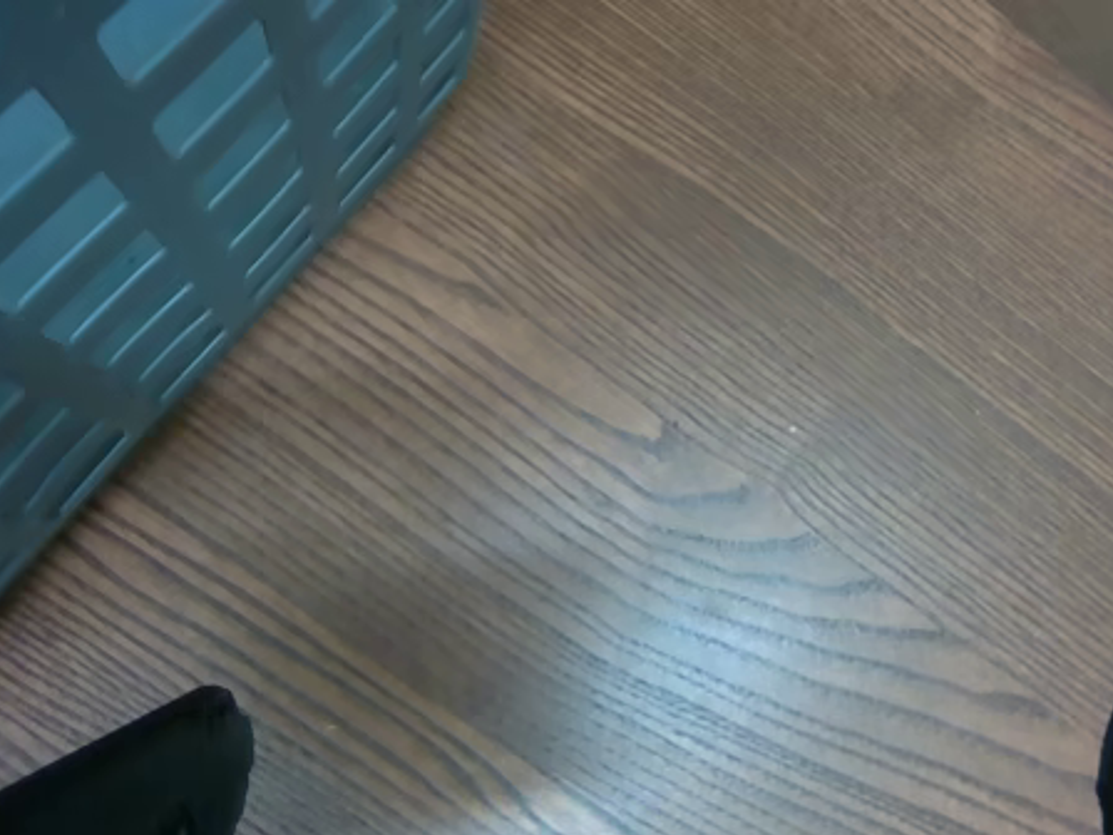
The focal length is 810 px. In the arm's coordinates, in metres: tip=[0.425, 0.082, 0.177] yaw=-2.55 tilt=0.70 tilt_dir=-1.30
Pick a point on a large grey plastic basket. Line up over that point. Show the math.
Large grey plastic basket: pixel (127, 147)
Where the gripper would land: (520, 654)
Error right in the image ~ -0.079 m
Error up in the image ~ 0.085 m
Image right, in the arm's axes = (cos(yaw), sin(yaw)) = (cos(-2.55), sin(-2.55)) = (-0.830, -0.558)
Image up, in the arm's axes = (-sin(yaw), cos(yaw)) = (0.558, -0.830)
Move = error right * image right + error up * image up = -0.079 * (-0.830, -0.558) + 0.085 * (0.558, -0.830) = (0.113, -0.026) m
New position = tip + move = (0.425, 0.082) + (0.113, -0.026) = (0.538, 0.056) m
Distance to move = sqrt(0.113**2 + (-0.026)**2) = 0.116 m
Lined up before the move (within 0.02 m)? 0.116 >= 0.02, so no
